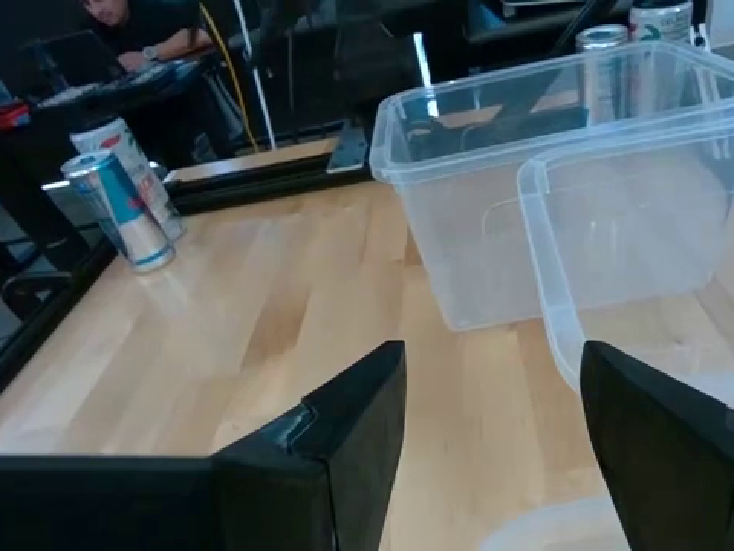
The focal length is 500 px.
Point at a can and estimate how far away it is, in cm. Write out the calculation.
Position in the image: (97, 175)
Endpoints: (99, 225), (140, 195)
Apparent span = sqrt((140 - 99)^2 + (225 - 195)^2) = 51 px
Actual span ≈ 5.4 cm
Depth = focal length * actual span / apparent span = 500 * 5.4 / 51 = 52.9 cm
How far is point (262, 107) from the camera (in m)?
0.924
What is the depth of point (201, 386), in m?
0.411
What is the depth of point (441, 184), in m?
0.324
